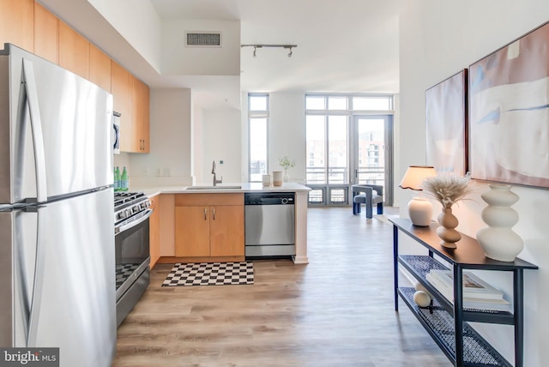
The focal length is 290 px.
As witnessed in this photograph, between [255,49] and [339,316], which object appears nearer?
[339,316]

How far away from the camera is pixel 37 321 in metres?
1.09

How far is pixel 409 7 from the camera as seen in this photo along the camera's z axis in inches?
115

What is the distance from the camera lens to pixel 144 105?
3.78 m

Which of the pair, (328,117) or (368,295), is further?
(328,117)

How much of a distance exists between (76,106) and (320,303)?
2225 millimetres

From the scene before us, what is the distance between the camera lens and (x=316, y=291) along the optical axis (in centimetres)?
271

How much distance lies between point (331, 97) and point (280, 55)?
3.50 metres

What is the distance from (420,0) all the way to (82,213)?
317 centimetres

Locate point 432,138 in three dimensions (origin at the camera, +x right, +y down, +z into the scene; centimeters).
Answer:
(131, -37, 240)

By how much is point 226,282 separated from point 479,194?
7.49 ft

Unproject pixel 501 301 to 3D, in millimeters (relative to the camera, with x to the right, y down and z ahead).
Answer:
(1166, 606, 1491)

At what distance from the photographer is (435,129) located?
236cm

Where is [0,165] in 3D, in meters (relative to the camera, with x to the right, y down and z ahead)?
(-0.95, -0.06, 1.00)

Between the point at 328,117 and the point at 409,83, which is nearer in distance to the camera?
the point at 409,83

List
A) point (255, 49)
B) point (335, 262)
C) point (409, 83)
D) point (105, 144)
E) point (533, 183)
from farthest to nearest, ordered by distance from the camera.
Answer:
point (255, 49), point (335, 262), point (409, 83), point (105, 144), point (533, 183)

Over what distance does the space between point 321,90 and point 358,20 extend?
389cm

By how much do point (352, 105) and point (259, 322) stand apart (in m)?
6.85

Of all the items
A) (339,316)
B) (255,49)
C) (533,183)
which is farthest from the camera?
(255,49)

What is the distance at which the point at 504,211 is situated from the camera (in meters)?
1.44

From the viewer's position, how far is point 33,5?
1800 mm

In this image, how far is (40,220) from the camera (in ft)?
3.58

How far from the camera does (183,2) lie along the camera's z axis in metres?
2.99
